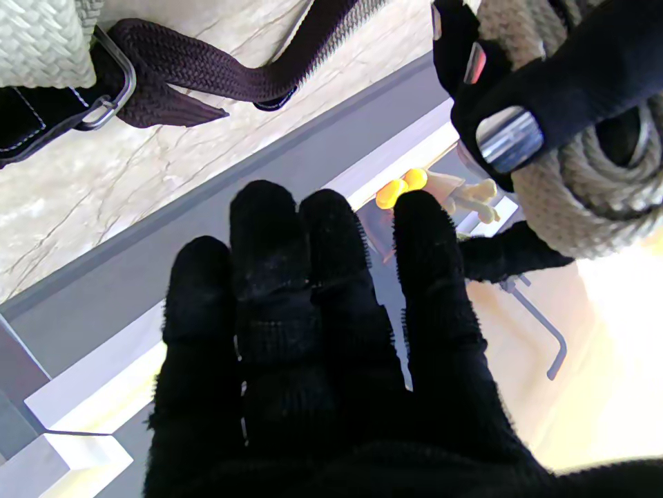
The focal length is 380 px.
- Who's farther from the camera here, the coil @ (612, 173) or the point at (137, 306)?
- The point at (137, 306)
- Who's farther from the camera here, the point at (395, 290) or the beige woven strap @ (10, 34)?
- The point at (395, 290)
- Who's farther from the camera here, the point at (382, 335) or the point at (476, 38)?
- The point at (476, 38)
